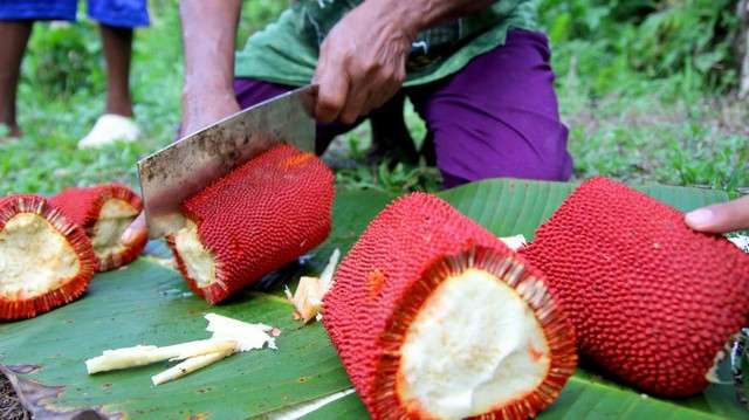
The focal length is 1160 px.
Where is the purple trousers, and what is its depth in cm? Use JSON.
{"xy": [480, 114], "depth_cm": 151.9}
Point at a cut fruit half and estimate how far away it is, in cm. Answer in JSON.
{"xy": [253, 221], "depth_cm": 117.1}
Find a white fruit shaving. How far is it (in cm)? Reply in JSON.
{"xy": [191, 351], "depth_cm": 106.2}
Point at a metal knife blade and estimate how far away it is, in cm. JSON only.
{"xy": [220, 153], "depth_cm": 119.7}
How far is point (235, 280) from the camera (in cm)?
117.4
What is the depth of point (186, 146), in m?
1.155
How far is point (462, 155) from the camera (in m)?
1.498
